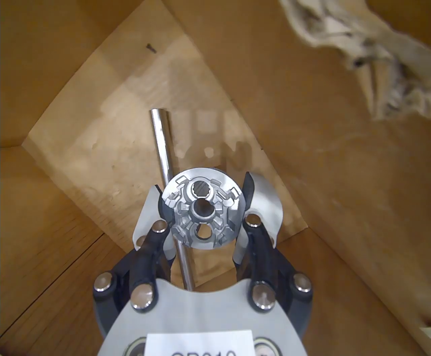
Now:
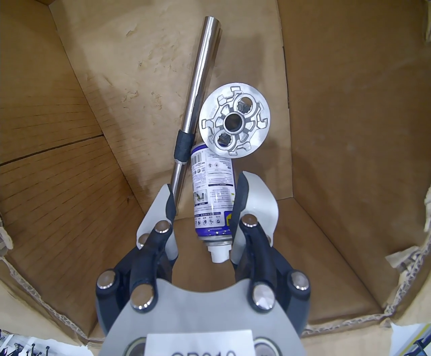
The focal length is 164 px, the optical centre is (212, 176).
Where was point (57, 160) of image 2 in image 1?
[68, 284]
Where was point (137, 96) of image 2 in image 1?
[120, 192]
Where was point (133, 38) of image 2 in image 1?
[99, 148]
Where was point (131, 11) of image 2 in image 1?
[89, 127]
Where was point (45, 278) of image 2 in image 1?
out of view
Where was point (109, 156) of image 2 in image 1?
[116, 251]
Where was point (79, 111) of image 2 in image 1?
[77, 225]
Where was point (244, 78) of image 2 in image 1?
[207, 143]
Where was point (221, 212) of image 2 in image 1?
hidden
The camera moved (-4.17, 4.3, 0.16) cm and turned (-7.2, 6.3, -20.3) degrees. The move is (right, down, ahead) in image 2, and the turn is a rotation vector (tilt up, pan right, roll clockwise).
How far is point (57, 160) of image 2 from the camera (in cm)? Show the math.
Match in image 1: (68, 284)
Lens distortion: too large to triangulate
Depth by eye ≈ 13.8 cm
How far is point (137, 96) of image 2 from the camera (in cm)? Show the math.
Match in image 1: (120, 192)
Lens distortion: small
Corrected for the turn = (120, 192) rotated by (7.2, -6.3, 20.3) degrees = (98, 133)
Shift in x = 98 - 137 = -39 px
Pixels from centre = 98 - 212 = -114 px
Depth = (focal length · move right - pixels from centre · move ahead) / shift = (164 · (-4.17) - (-114) · 0.16) / (-39) = (-683.88 - (-18.24)) / (-39) = -665.64 / (-39) = 17.1 cm
